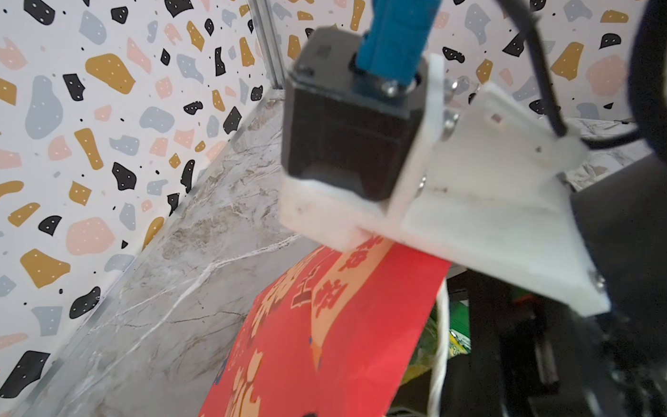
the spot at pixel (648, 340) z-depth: 0.08 metres
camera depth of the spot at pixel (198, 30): 0.56 metres
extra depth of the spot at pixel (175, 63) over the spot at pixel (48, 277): 0.14 metres
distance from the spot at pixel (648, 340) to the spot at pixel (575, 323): 0.02 metres
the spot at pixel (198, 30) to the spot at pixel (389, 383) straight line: 0.63 metres
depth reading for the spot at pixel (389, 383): 0.07 metres
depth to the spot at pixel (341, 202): 0.08 metres
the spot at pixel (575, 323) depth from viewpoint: 0.08 metres
